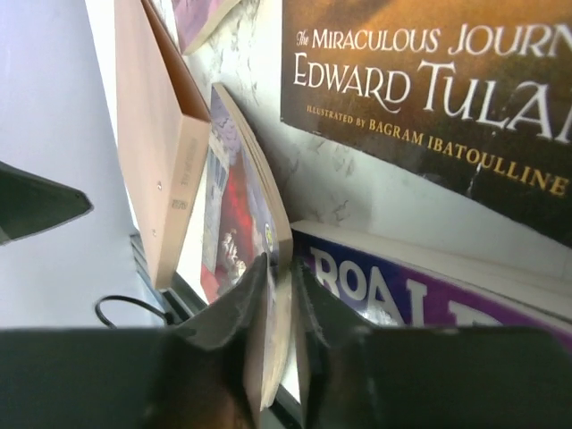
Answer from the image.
Give the depth of the spot at pixel (202, 136) relative to the camera. No need to be exact. Answer: ~240 millimetres.
Tell me how far into the scene the spot at pixel (472, 279) sits, measured from the camera. No need to be exact. Answer: ~94 millimetres.
Would you say the spot at pixel (373, 54) or the spot at pixel (206, 278) is farther from the camera? Answer: The spot at pixel (206, 278).
